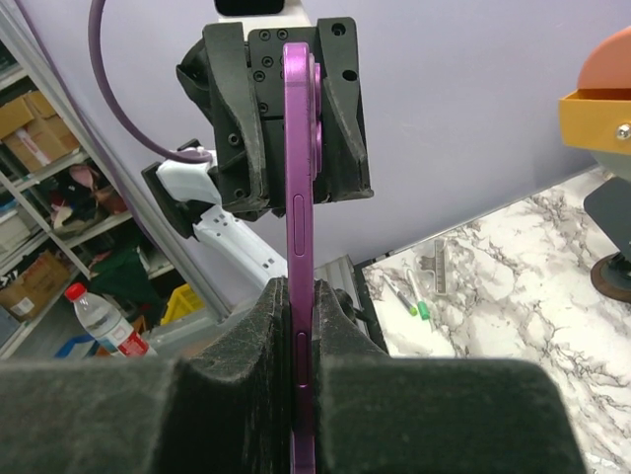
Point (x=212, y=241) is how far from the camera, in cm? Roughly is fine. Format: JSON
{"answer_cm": 56}
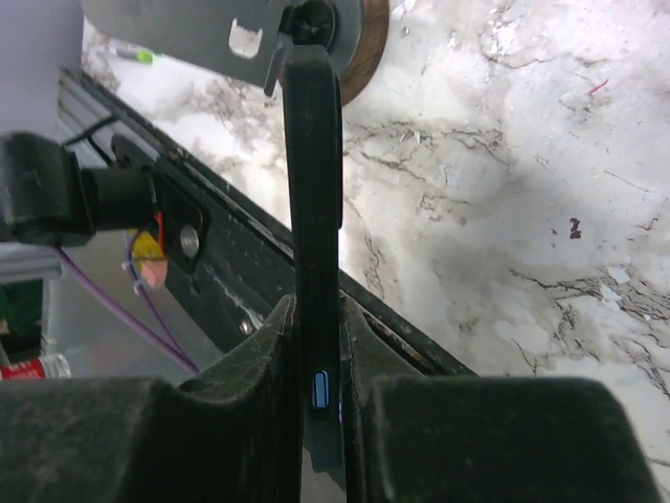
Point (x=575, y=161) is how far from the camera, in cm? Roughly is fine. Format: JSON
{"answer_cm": 18}
